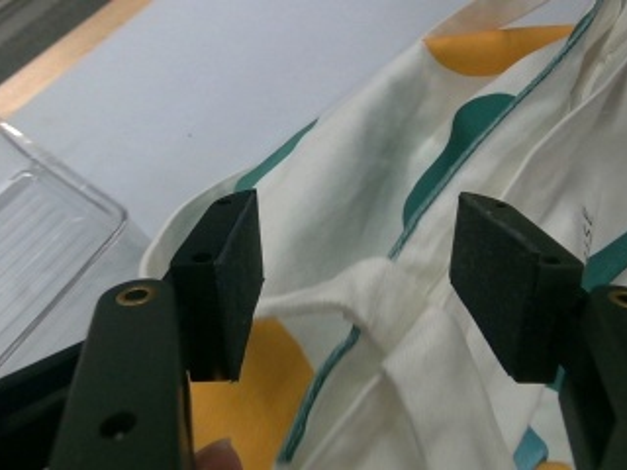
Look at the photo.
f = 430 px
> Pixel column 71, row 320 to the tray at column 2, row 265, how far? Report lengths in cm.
Around 6.4cm.
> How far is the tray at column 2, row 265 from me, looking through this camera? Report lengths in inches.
Around 10.7in.
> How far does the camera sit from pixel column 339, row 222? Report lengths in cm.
Around 20.1cm.
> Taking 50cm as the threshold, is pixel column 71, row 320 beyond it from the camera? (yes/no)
No.
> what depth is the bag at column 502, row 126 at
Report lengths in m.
Around 0.147m.
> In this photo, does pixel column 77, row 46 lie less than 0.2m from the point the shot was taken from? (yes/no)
No.
